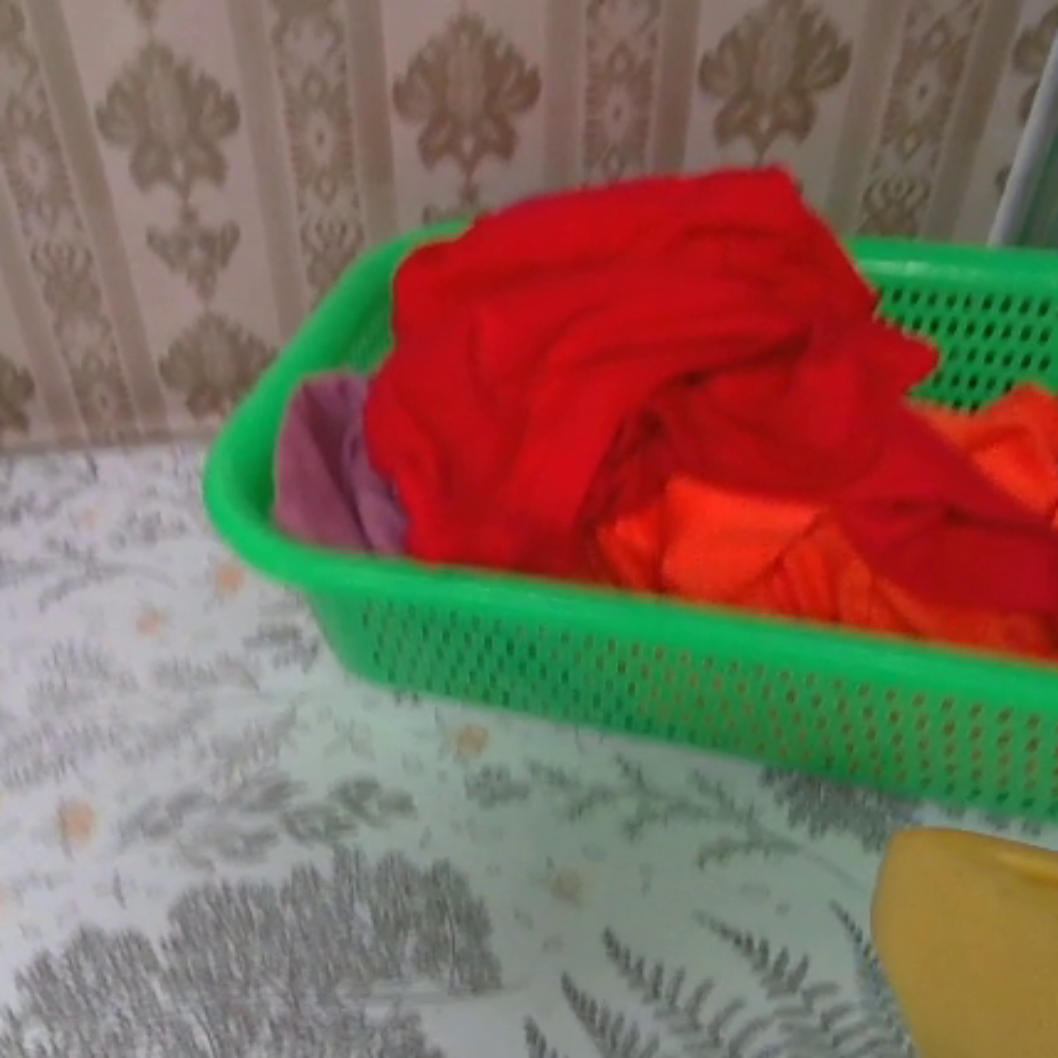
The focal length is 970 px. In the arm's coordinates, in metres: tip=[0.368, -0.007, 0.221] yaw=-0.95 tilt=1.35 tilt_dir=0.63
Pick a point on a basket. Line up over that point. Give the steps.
Basket: pixel (1002, 735)
Where the gripper would land: below the image
Gap right in the image ≈ 0.164 m
Gap up in the image ≈ 0.123 m
Image right, in the arm's axes = (cos(yaw), sin(yaw)) = (cos(-0.95), sin(-0.95)) = (0.582, -0.813)
Image up, in the arm's axes = (-sin(yaw), cos(yaw)) = (0.813, 0.582)
Move = gap right * image right + gap up * image up = 0.164 * (0.582, -0.813) + 0.123 * (0.813, 0.582) = (0.195, -0.062) m
Target = tip + move = (0.368, -0.007) + (0.195, -0.062) = (0.563, -0.069) m
Distance to move = sqrt(0.195^2 + (-0.062)^2) = 0.205 m
Lined up before the move (within 0.02 m)? 0.205 >= 0.02, so no
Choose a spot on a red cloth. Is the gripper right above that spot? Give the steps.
Red cloth: pixel (606, 342)
Where the gripper would land: below the image
Gap right in the image ≈ 0.075 m
Gap up in the image ≈ 0.262 m
Image right, in the arm's axes = (cos(yaw), sin(yaw)) = (cos(-0.95), sin(-0.95)) = (0.582, -0.813)
Image up, in the arm's axes = (-sin(yaw), cos(yaw)) = (0.813, 0.582)
Move = gap right * image right + gap up * image up = 0.075 * (0.582, -0.813) + 0.262 * (0.813, 0.582) = (0.257, 0.092) m
Target = tip + move = (0.368, -0.007) + (0.257, 0.092) = (0.625, 0.085) m
Distance to move = sqrt(0.257^2 + 0.092^2) = 0.273 m
Lined up (within 0.02 m)? 0.273 >= 0.02, so no
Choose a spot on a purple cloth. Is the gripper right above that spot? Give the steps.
Purple cloth: pixel (332, 500)
Where the gripper would land: below the image
Gap right in the image ≈ -0.027 m
Gap up in the image ≈ 0.218 m
Image right, in the arm's axes = (cos(yaw), sin(yaw)) = (cos(-0.95), sin(-0.95)) = (0.582, -0.813)
Image up, in the arm's axes = (-sin(yaw), cos(yaw)) = (0.813, 0.582)
Move = gap right * image right + gap up * image up = -0.027 * (0.582, -0.813) + 0.218 * (0.813, 0.582) = (0.162, 0.149) m
Target = tip + move = (0.368, -0.007) + (0.162, 0.149) = (0.530, 0.142) m
Distance to move = sqrt(0.162^2 + 0.149^2) = 0.220 m
Lined up (within 0.02 m)? 0.220 >= 0.02, so no
